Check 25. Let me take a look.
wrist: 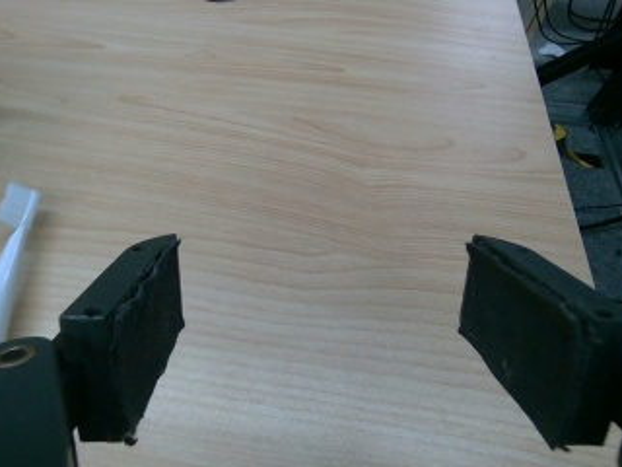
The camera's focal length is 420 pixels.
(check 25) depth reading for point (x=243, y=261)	21 cm.
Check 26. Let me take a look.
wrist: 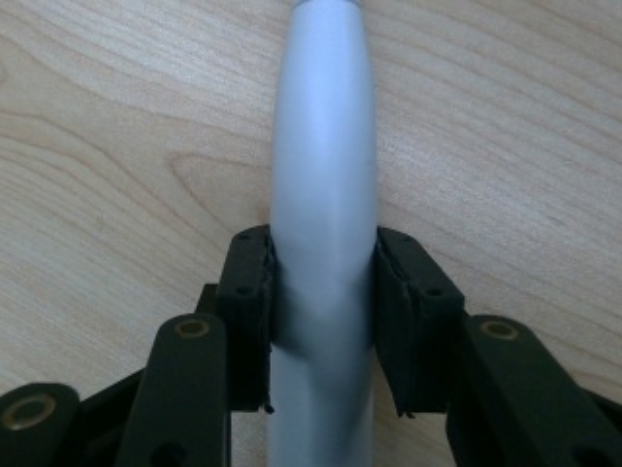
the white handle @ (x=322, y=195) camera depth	8 cm.
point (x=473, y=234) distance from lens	11 cm.
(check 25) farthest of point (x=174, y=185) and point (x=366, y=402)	Point (x=174, y=185).
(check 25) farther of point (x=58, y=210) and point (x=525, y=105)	Point (x=525, y=105).
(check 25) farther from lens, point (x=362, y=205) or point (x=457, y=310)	Point (x=362, y=205).
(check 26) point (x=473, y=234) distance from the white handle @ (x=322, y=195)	5 cm.
